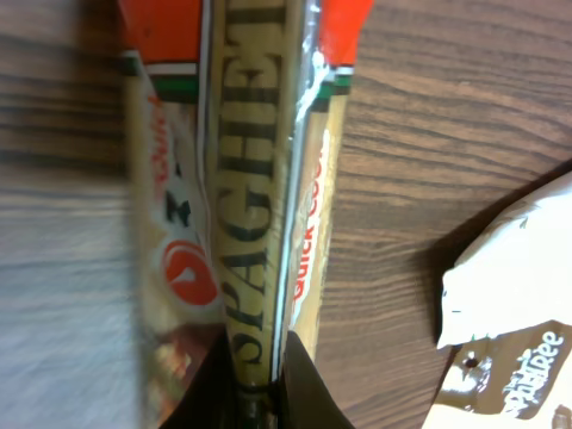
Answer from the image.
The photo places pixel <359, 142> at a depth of 158 millimeters.
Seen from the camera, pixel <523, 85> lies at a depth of 194 millimeters.
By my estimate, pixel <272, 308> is 74 millimeters from the camera.
